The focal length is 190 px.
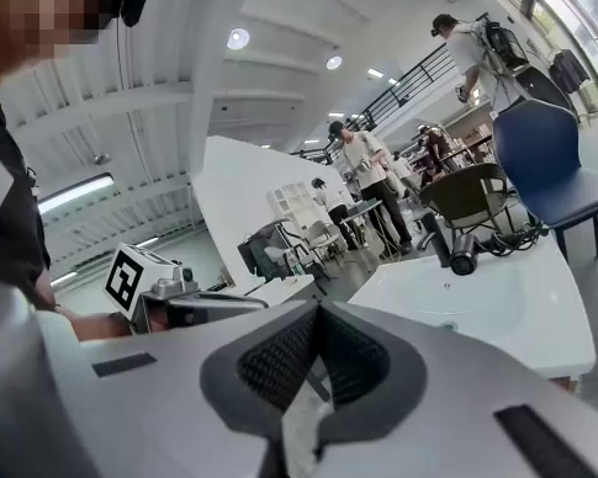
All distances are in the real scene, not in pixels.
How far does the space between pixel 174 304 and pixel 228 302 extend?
5.6 centimetres

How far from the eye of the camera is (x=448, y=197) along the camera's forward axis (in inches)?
30.63

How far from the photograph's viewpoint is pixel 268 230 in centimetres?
259.9

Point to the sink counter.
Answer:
[530, 314]

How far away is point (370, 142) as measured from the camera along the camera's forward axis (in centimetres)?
171.2

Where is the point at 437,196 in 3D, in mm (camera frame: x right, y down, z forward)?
(738, -211, 818)

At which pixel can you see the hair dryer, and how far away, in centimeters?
(462, 259), 36.0 centimeters

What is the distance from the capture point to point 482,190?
2.055 ft

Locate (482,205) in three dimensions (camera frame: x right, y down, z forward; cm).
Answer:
(91.8, -13.9, 66.4)

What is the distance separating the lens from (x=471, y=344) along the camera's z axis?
2.07 inches

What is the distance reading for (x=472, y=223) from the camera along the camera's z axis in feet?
2.473

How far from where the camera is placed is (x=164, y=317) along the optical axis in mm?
178

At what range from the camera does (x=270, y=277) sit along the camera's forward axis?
7.778 feet
